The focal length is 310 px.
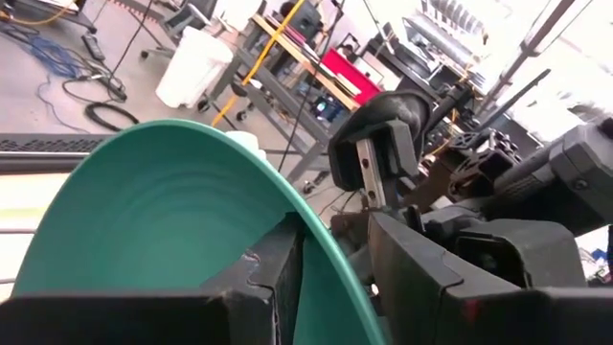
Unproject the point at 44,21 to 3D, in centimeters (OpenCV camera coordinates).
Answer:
(-208.7, -121.9, 243.0)

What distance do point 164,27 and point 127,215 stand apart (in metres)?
3.840

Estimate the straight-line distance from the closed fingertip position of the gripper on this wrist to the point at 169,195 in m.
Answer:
0.085

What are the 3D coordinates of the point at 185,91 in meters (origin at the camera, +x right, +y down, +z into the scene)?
(-1.147, -0.784, 2.868)

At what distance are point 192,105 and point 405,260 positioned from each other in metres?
3.359

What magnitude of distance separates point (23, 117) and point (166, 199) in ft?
7.240

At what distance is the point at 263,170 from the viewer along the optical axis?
9.9 centimetres

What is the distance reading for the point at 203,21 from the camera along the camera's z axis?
10.443 ft

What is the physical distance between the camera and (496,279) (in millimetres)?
63

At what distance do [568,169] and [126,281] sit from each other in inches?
9.53

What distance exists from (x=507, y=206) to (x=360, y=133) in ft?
0.360

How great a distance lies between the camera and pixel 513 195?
19.9 cm

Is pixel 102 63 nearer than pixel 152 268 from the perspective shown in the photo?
No

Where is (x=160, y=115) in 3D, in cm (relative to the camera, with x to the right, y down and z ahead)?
(-128.8, -52.5, 267.9)

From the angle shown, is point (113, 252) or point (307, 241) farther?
point (113, 252)

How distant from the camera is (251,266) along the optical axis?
67 mm

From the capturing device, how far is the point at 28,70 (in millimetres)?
2004

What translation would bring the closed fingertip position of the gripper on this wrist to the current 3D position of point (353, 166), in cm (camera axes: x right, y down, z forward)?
(1.8, -2.5, 8.5)

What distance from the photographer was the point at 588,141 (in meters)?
0.170

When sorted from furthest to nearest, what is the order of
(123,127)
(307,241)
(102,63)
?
1. (102,63)
2. (123,127)
3. (307,241)

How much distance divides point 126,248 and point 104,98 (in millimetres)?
2690

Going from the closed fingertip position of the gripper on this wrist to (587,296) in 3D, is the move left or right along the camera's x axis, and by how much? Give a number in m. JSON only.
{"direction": "right", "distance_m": 0.023}

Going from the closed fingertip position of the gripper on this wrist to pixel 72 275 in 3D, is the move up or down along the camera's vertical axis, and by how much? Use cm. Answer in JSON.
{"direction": "down", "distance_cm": 2.9}

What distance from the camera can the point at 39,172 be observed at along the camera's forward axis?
1.413 ft

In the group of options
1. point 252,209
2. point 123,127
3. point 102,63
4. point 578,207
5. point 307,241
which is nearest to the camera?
point 307,241

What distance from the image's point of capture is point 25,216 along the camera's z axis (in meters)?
0.371

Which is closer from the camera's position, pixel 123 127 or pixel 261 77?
pixel 123 127
